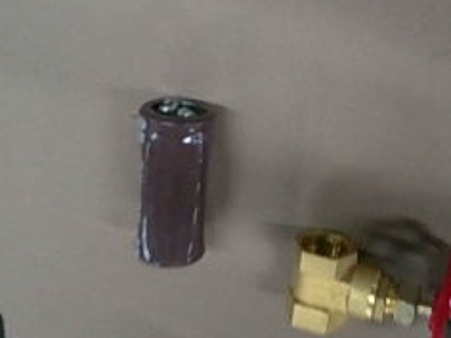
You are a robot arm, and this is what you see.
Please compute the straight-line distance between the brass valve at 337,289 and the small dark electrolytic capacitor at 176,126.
9.0 centimetres
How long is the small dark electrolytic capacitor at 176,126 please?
Maybe 6.6 centimetres.
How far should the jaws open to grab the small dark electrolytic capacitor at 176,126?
Roughly 2.4 centimetres.
